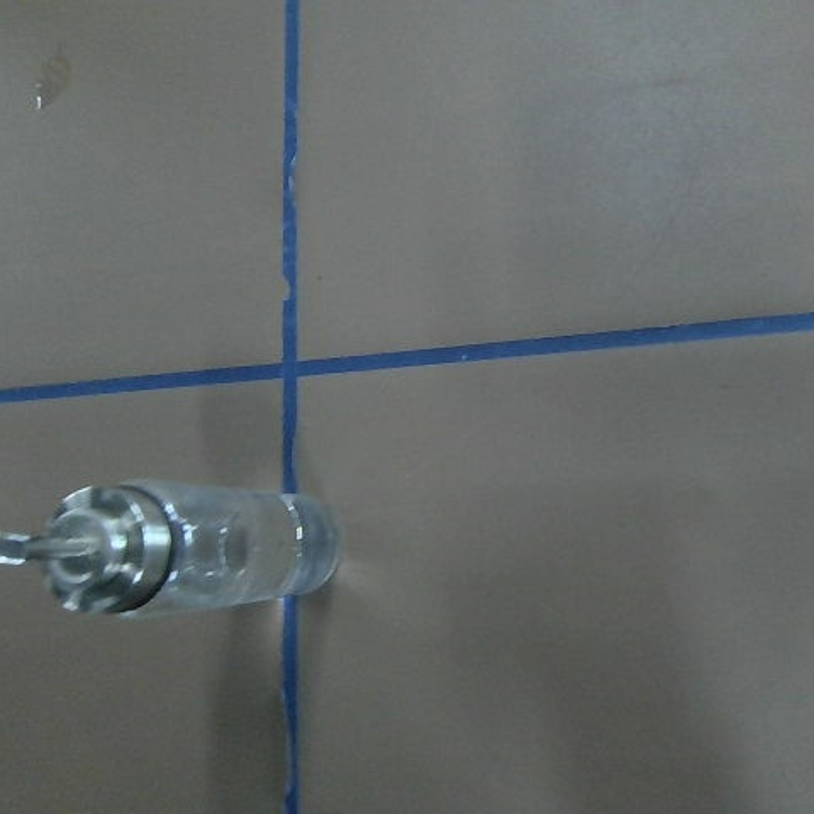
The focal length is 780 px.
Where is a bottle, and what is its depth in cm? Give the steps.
Position in the image: (138, 546)
Edge pixels: (159, 480), (159, 613)
Size in pixels = 613 - 480 = 133 px
Real size ≈ 5.7 cm
Distance from the camera = focal length * real size / size in pixels = 780 * 5.7 / 133 = 33.4 cm
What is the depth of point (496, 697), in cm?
44.0
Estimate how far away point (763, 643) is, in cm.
41.5
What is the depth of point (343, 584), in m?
0.468
